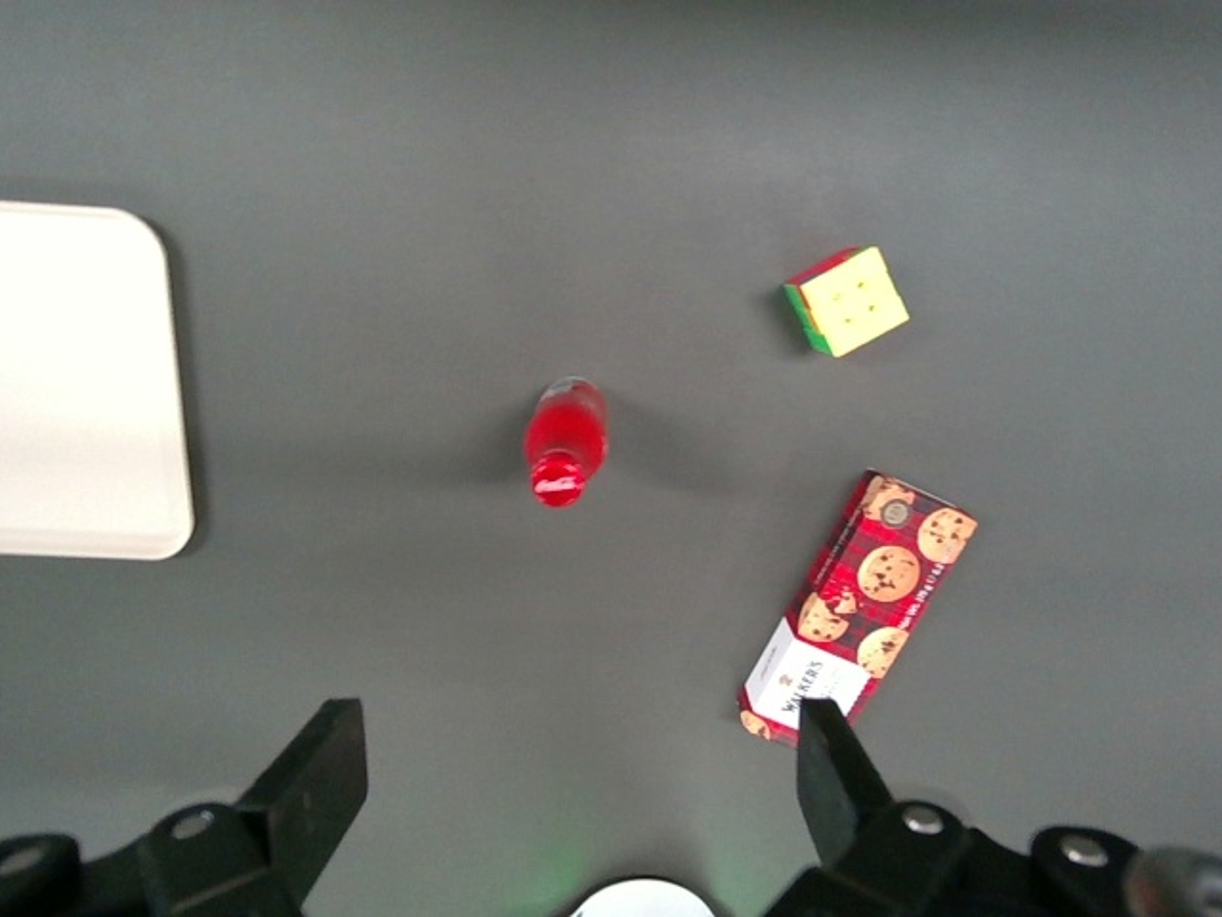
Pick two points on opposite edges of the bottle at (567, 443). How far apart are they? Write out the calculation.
Actual span ≈ 5.1 cm
Endpoints: (530, 426), (603, 459)
Span in pixels = √((603 − 530)² + (459 − 426)²) = 80 px
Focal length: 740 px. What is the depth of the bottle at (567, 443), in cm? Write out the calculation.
Depth = focal length × actual span ÷ span in pixels = 740 × 5.1 ÷ 80 = 47.2 cm
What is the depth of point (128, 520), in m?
0.584
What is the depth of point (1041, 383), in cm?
57.6
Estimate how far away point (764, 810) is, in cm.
68.0
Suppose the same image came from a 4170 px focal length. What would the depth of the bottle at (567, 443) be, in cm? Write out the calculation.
Depth = focal length × actual span ÷ span in pixels = 4170 × 5.1 ÷ 80 = 265.8 cm
